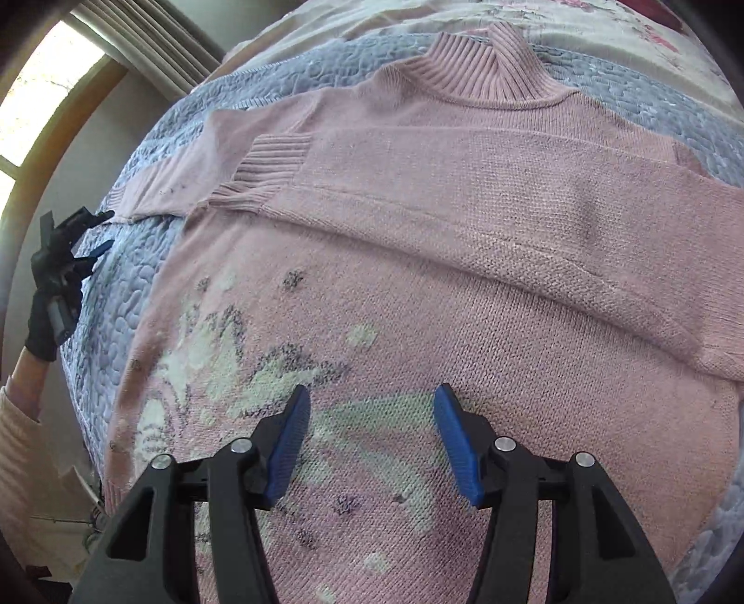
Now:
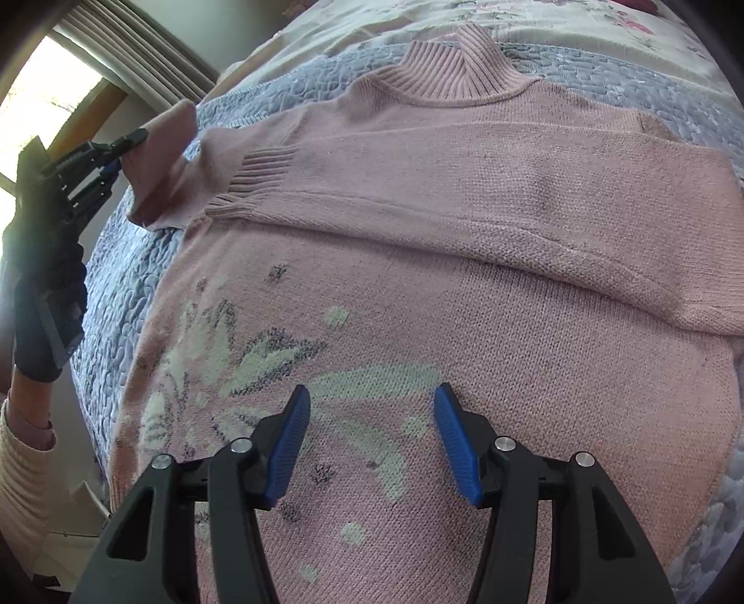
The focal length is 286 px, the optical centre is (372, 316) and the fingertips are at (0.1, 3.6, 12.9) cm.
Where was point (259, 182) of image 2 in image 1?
[269, 171]
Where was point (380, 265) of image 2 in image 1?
[412, 282]
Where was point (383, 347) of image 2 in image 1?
[414, 374]
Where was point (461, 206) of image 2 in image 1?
[502, 224]
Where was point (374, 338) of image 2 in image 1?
[404, 365]
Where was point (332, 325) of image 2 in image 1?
[358, 347]
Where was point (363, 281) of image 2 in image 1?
[393, 298]
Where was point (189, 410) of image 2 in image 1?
[193, 427]
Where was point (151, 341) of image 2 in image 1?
[147, 342]
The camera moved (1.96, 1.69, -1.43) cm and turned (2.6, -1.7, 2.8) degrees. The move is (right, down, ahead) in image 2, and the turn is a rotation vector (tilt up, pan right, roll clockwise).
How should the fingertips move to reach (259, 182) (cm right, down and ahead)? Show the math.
Match in image 1: (269, 171)
Lens distortion: too large to triangulate
Estimated depth: about 23.5 cm
Right of the camera: about -10.8 cm
Down from the camera: about -12.8 cm
From the fingertips = (right, down, depth) - fingertips = (-10.8, -12.8, 23.5) - (0.1, 3.6, 12.9) = (-10.9, -16.4, 10.6) cm
Would closing now pinch that exact spot? no
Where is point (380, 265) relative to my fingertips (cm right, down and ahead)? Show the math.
Match in image 1: (412, 282)
Lens distortion: small
With the camera's turn undone = (412, 282) rotated by (-2.6, 1.7, -2.8) degrees = (419, 293)
Shift in x = 419 - 380 = 39 px
Pixels from centre = 419 - 372 = 47 px
Depth = (focal length * move right - pixels from centre * move ahead) / shift = (286 * 1.96 - 47 * (-1.43)) / 39 = (560.56 - (-67.21)) / 39 = 627.77 / 39 = 16.1 cm
Right of the camera = (x - centre x) * depth / focal length = (380 - 372) * 16.1 / 286 = 0.5 cm
Down from the camera = (y - centre y) * depth / focal length = (265 - 316) * 16.1 / 286 = -2.9 cm
From the fingertips = (right, down, depth) - fingertips = (0.5, -2.9, 16.1) - (0.1, 3.6, 12.9) = (0.4, -6.5, 3.2) cm
Would closing now pinch that exact spot? no
